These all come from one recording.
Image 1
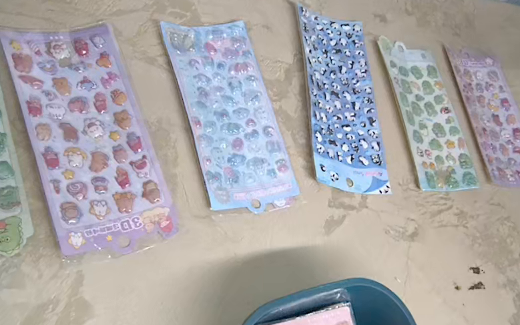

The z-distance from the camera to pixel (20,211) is 33 cm.
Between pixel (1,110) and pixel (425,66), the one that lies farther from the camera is pixel (425,66).
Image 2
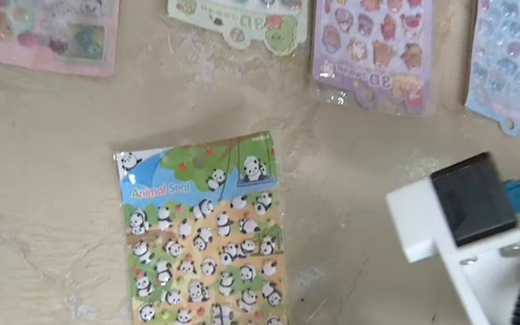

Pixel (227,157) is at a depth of 29 cm.
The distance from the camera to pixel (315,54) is 32 cm.
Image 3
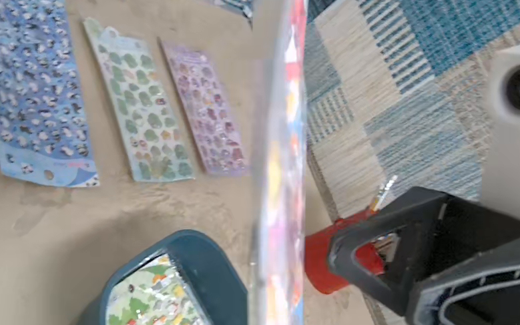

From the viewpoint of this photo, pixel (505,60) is 22 cm away.
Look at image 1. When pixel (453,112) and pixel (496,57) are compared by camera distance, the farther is pixel (496,57).
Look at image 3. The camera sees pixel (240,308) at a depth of 47 cm.
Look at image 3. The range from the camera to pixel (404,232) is 24 cm.
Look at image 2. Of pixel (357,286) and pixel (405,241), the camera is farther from pixel (357,286).
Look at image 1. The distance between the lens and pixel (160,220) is 37 cm.
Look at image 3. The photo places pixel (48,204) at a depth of 40 cm.
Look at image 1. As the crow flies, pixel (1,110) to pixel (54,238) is 11 cm.
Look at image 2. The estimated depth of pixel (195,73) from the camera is 30 cm.
